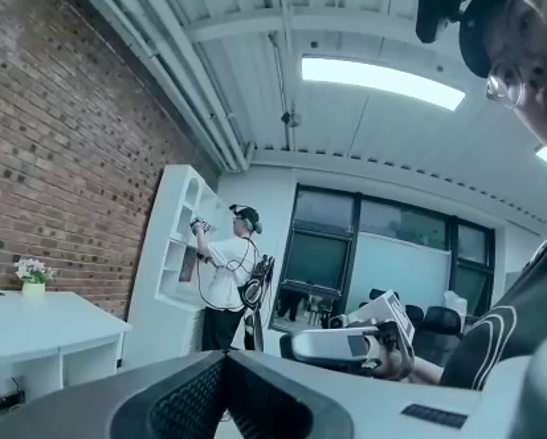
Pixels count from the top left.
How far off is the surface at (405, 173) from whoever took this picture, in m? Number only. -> 2.783
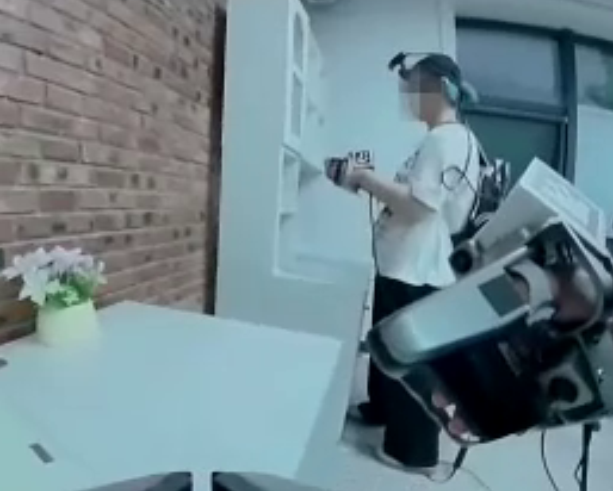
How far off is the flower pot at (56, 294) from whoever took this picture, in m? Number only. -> 0.528
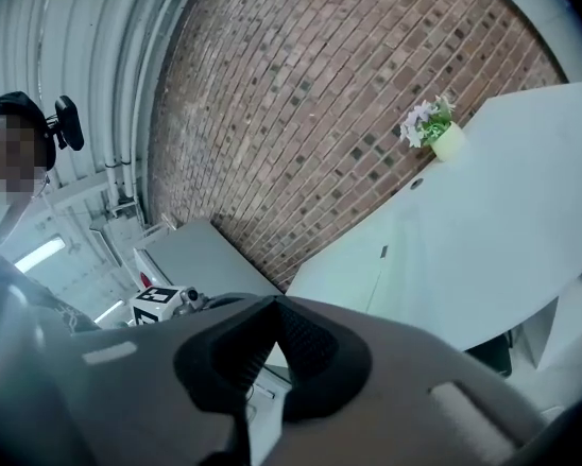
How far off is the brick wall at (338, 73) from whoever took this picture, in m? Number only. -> 0.443
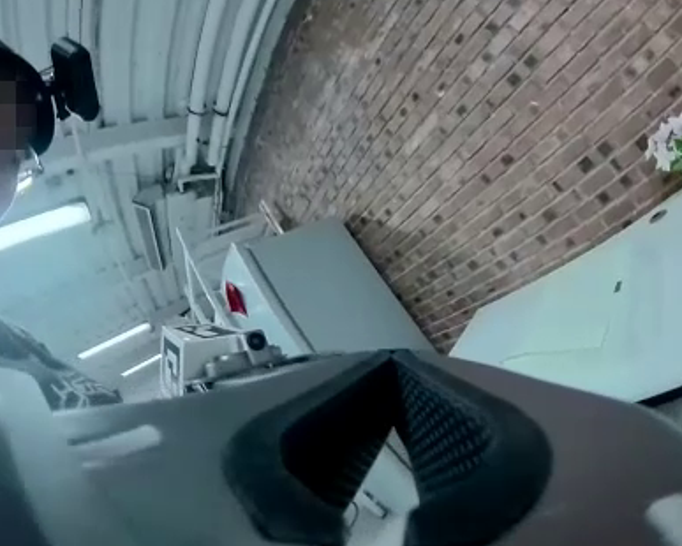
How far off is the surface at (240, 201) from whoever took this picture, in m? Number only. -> 2.302
